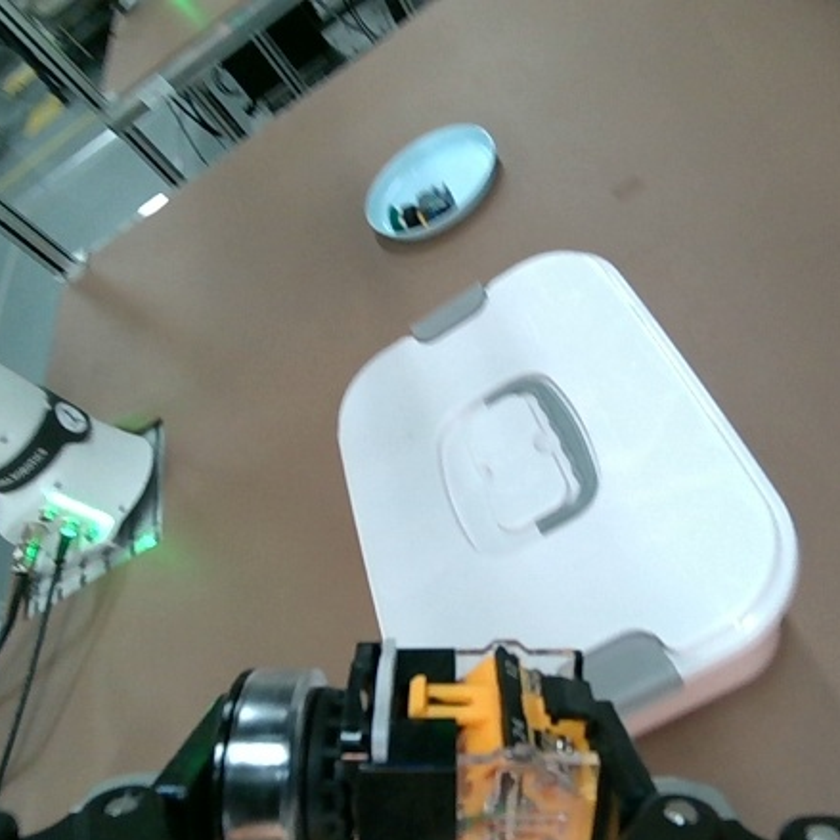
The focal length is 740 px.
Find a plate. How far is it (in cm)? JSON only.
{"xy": [439, 176], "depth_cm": 93.4}
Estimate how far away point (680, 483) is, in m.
0.40
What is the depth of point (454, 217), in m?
0.88
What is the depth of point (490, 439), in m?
0.48
